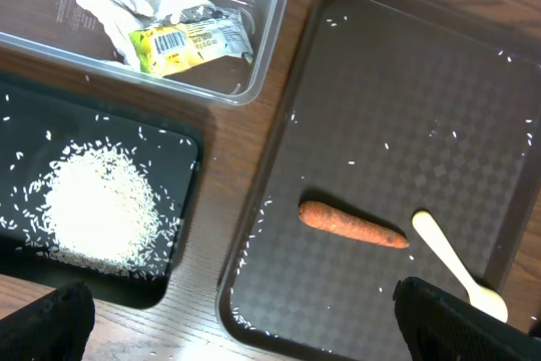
[request] Want the black tray at pixel (421, 104) closer to the image centre? Push it from which side, left or right?
[reply] Right.
[request] Would packing the carrot away shrink the tally of items left of the gripper in the camera's view?
[reply] No.
[request] In a sideways sweep starting at the far right edge of the camera view, does the gripper line up with the carrot before or after its current spot?
[reply] Before.
